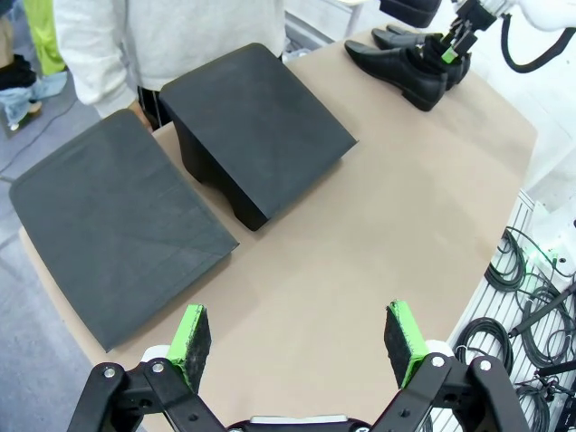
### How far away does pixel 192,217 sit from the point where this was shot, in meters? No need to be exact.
0.39 m

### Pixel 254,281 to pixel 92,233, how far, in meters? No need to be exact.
0.23 m

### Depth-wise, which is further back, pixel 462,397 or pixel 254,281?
Pixel 254,281

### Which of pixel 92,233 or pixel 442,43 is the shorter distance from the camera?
Pixel 92,233

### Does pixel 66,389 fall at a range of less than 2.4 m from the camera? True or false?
True

